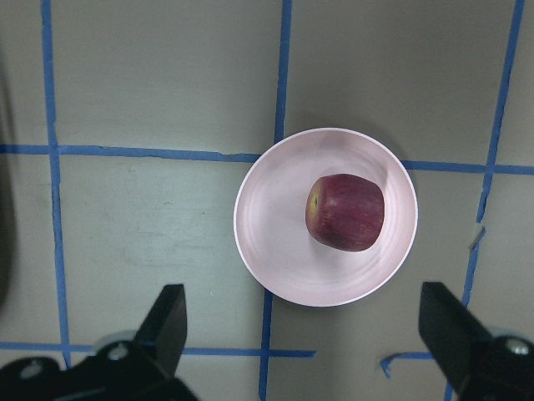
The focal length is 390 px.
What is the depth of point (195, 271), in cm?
45.2
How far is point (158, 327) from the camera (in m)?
0.114
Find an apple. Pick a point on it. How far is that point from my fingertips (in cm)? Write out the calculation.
Where the fingertips would meet: pixel (301, 294), depth ≈ 15.9 cm
Apple: pixel (345, 202), depth ≈ 35.6 cm
Ahead = object depth - fingertip depth = 35.6 - 15.9 = 19.7 cm
Right of the fingertips ≈ 5.4 cm
Down from the fingertips ≈ -3.5 cm
Straight-line distance = √(ahead² + right² + down²) = √(19.7² + 5.4² + (-3.5)²) = 20.7 cm
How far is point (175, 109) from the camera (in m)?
0.411
